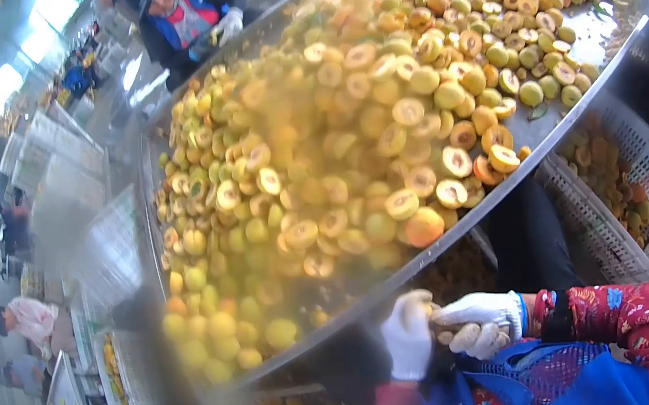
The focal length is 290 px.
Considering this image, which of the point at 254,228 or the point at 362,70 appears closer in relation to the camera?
the point at 362,70

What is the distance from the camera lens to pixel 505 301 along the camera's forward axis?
0.32 meters

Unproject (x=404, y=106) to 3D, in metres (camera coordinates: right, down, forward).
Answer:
(0.152, -0.186, 0.531)

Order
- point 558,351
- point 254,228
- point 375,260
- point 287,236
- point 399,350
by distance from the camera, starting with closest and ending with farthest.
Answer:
1. point 558,351
2. point 399,350
3. point 375,260
4. point 287,236
5. point 254,228

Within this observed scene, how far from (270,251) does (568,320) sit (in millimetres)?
563

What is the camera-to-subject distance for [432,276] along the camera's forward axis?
64.3 cm

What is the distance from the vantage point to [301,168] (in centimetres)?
62.9

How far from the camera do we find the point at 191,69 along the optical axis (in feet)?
3.71

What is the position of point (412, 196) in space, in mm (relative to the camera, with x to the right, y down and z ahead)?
(153, -9, 499)

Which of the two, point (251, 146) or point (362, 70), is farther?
point (251, 146)

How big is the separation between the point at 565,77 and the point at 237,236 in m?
0.89

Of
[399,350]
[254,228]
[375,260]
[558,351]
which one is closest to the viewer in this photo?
[558,351]

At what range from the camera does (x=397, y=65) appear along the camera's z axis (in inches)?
21.06

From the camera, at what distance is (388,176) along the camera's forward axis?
60.1cm

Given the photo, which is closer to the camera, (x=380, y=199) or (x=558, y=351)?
(x=558, y=351)

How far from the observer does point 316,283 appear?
58.2cm

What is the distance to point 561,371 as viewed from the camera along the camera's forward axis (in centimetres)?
18.9

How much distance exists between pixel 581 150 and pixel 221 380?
1.18 metres

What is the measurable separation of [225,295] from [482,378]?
58.2cm

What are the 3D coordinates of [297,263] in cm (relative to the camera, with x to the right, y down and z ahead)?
(-5.6, 12.5, 59.2)

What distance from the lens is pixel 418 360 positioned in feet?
1.16

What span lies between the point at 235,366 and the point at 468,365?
47.7 cm

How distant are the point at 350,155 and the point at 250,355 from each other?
48.8cm
